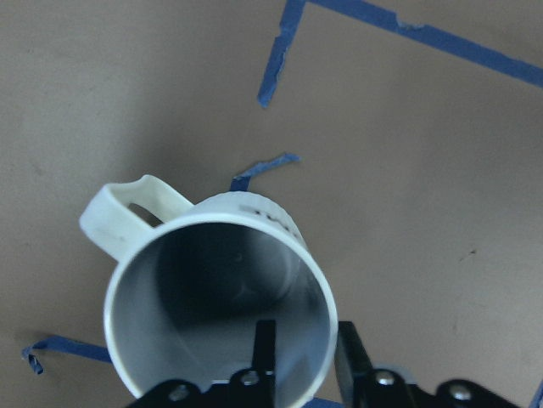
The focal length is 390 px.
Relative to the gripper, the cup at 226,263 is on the left.
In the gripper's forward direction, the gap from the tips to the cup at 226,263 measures 8 centimetres.
